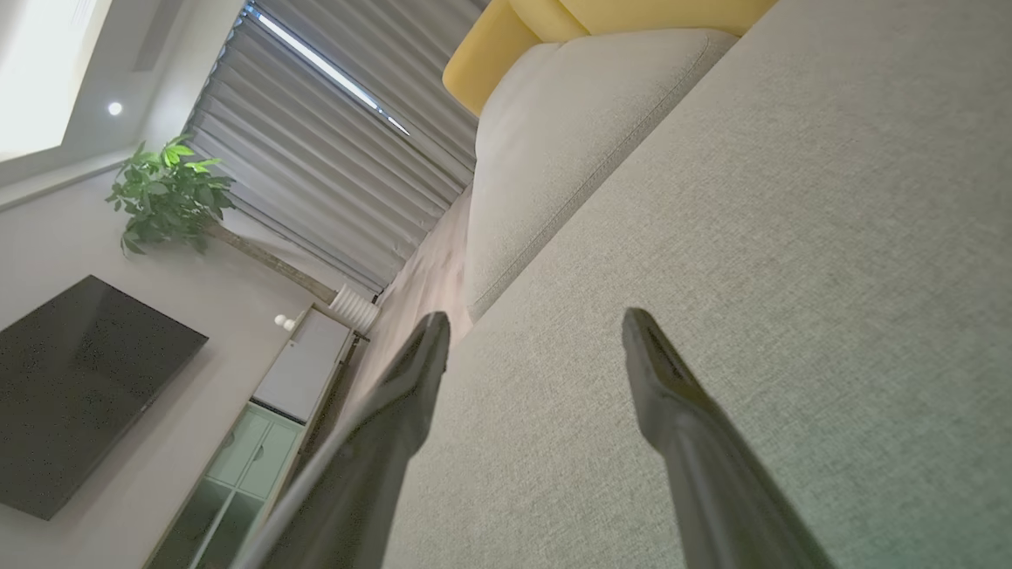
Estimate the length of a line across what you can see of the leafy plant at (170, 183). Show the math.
Physical size: about 67.8 cm
Edge pixels: (170, 141), (170, 242)
Size in pixels = 242 - 141 = 101 px
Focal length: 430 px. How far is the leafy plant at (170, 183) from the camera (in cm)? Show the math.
Depth = focal length * physical size / size in pixels = 430 * 67.8 / 101 = 288.7 cm
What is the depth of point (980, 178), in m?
0.15
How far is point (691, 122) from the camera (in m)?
0.35
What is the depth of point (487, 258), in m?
0.69
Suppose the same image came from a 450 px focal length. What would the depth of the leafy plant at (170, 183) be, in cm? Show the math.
Depth = focal length * physical size / size in pixels = 450 * 67.8 / 101 = 302.1 cm
